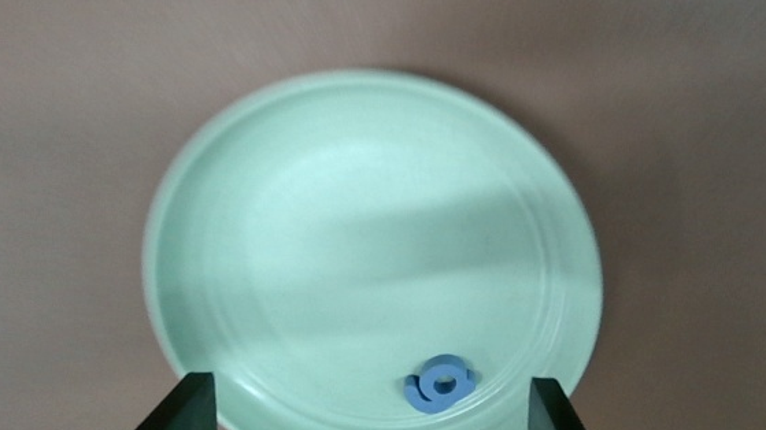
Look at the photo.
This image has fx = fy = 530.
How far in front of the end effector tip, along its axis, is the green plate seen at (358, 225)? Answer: 8.4 cm
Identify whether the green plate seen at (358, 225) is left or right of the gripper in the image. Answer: left
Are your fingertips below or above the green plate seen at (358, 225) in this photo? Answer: below
